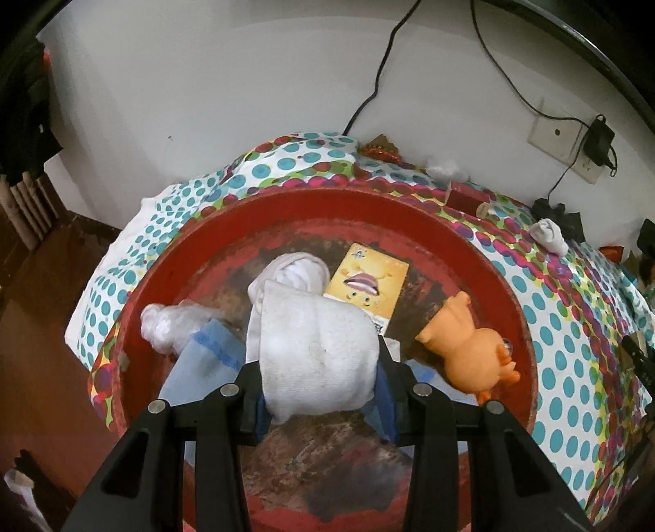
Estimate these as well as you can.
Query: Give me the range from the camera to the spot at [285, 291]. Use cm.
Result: 11.8 cm
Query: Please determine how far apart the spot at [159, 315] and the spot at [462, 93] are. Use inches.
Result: 17.4 in
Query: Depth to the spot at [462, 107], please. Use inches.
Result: 10.6 in
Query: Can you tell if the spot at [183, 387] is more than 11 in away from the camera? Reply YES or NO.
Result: NO
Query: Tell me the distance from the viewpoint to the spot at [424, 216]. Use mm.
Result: 231 mm
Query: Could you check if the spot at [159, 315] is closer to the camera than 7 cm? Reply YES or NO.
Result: NO
